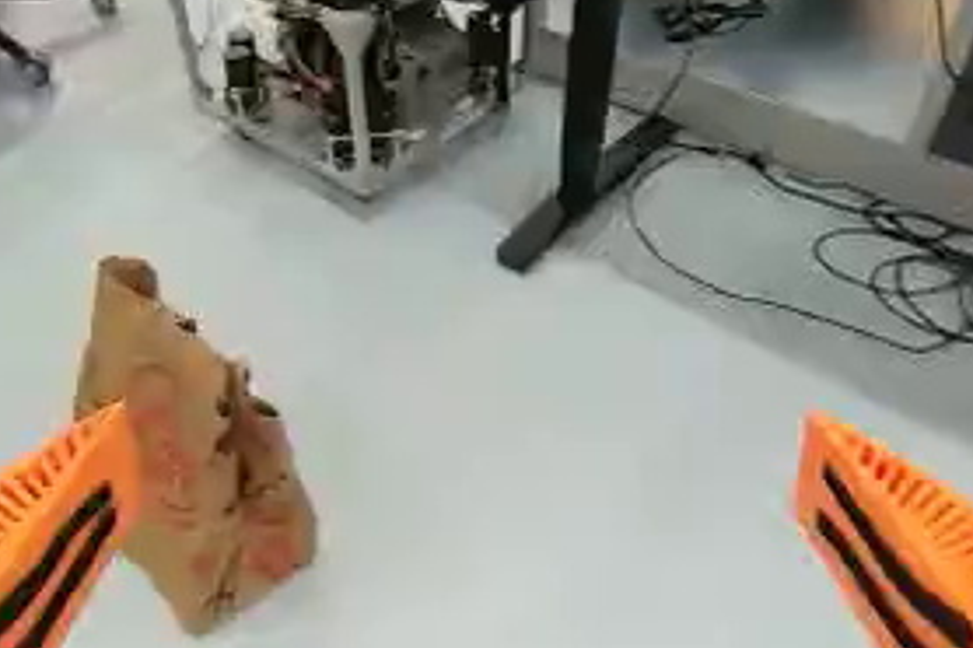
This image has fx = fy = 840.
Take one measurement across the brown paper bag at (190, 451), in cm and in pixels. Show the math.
True span ≈ 44.5 cm
Endpoints: (118, 256), (247, 605)
Span in the image = √((247 − 118)² + (605 − 256)²) = 372 px
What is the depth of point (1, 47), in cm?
196.5
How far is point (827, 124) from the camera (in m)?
1.622
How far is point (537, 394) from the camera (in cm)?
128.5
